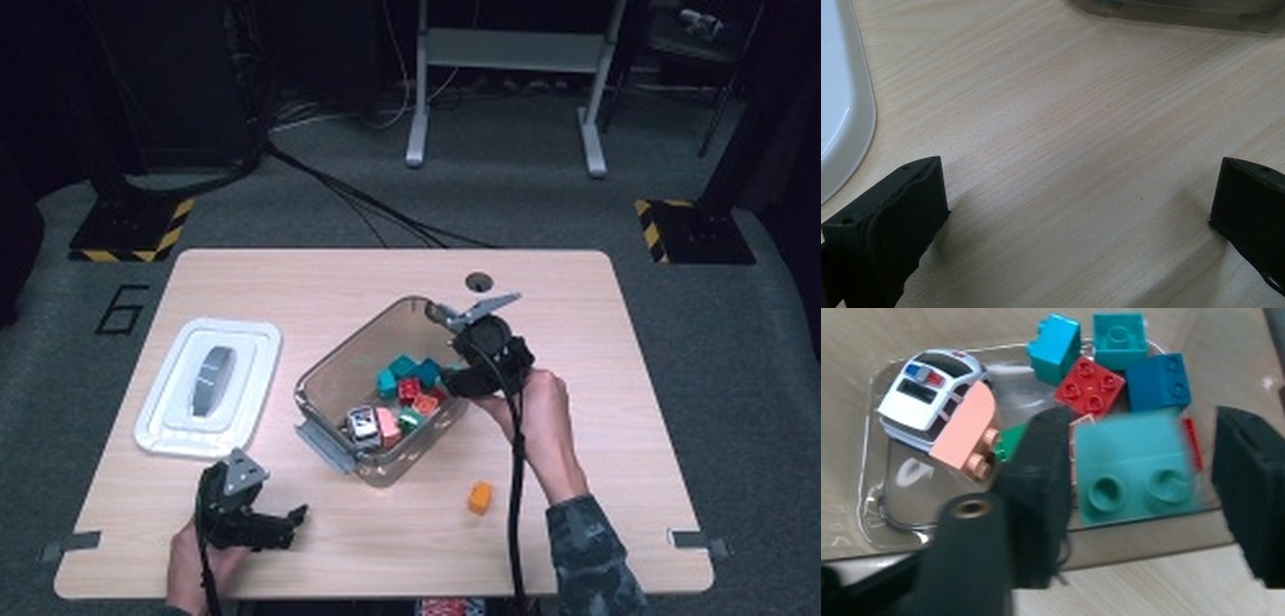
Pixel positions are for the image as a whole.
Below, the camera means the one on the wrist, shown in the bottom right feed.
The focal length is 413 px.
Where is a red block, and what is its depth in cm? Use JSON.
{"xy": [1088, 386], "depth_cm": 24.3}
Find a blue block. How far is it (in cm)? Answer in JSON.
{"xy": [1160, 380], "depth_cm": 23.7}
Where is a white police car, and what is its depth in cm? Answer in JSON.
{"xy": [924, 394], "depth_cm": 21.6}
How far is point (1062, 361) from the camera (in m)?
0.24
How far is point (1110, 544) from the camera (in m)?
0.09
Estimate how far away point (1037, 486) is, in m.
0.07
